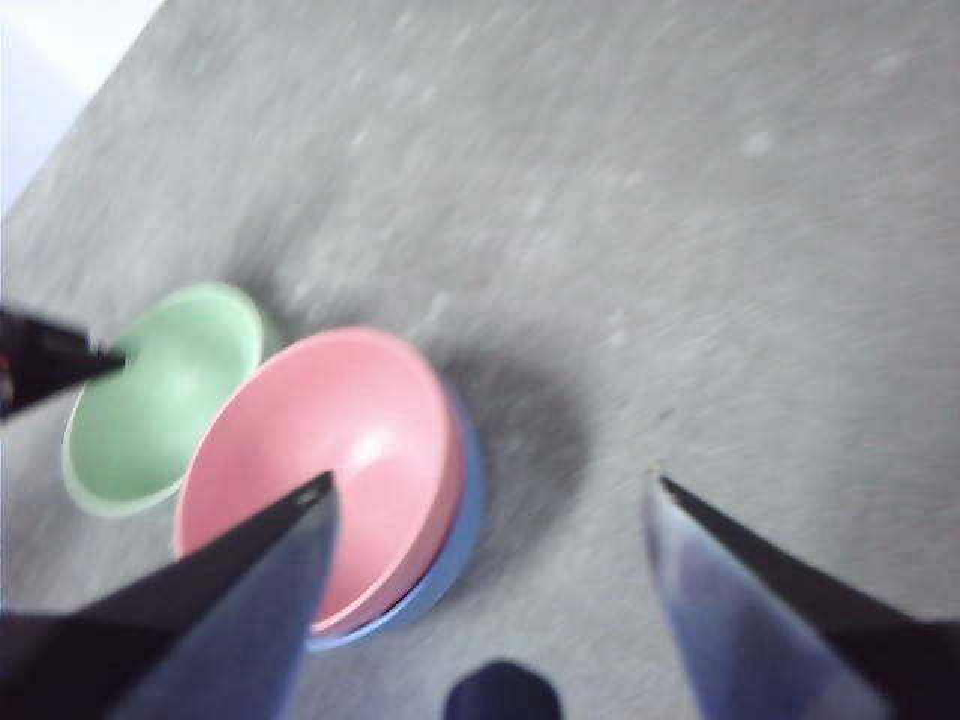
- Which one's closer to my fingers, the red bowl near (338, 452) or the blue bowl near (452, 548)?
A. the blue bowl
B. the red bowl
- A. the blue bowl
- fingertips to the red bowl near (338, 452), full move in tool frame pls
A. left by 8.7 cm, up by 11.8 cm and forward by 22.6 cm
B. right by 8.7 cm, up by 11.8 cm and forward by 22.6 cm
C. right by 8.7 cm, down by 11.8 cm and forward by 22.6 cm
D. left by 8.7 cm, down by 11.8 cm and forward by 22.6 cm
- D. left by 8.7 cm, down by 11.8 cm and forward by 22.6 cm
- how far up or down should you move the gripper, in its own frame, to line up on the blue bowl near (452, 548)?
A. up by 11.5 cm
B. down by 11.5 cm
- B. down by 11.5 cm
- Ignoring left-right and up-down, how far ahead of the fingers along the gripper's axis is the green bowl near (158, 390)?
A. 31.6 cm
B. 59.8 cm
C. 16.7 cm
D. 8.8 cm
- A. 31.6 cm
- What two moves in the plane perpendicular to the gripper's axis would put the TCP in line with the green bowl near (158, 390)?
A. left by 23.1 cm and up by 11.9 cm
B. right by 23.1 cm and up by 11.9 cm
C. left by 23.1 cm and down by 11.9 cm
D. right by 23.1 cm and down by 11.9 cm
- C. left by 23.1 cm and down by 11.9 cm
